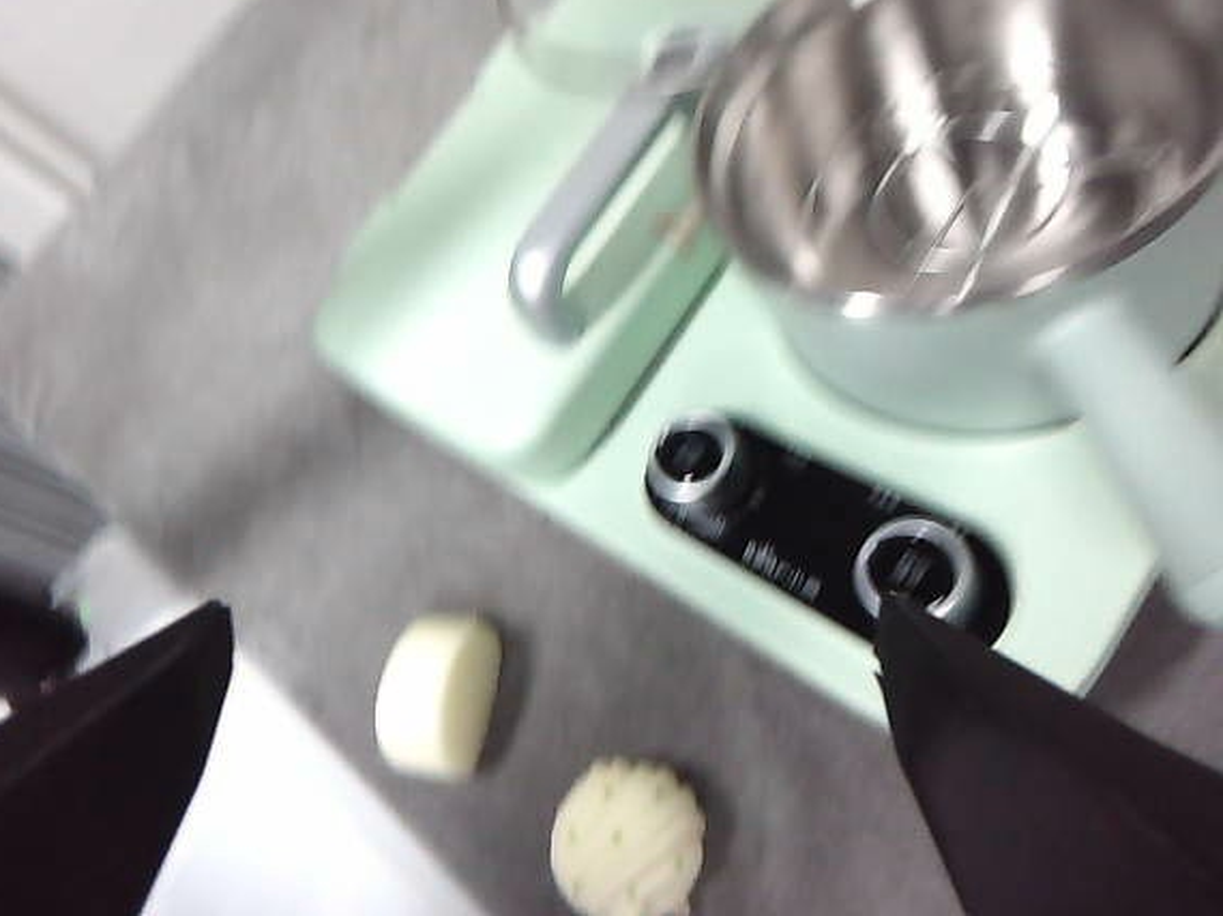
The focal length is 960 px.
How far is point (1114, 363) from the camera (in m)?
0.24
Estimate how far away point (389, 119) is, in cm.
65.9
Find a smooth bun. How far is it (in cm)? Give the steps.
Location: (440, 693)
Opposite edges: (418, 774), (455, 613)
Apparent size = sqrt((455 - 418)**2 + (774 - 613)**2) = 165 px
Real size ~ 6.6 cm
Distance = focal length * real size / apparent size = 960 * 6.6 / 165 = 38.4 cm
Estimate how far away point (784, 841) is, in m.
0.34
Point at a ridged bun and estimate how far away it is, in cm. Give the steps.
Location: (627, 835)
Opposite edges: (552, 836), (704, 836)
Apparent size = 704 - 552 = 152 px
Real size ~ 5.6 cm
Distance = focal length * real size / apparent size = 960 * 5.6 / 152 = 35.4 cm
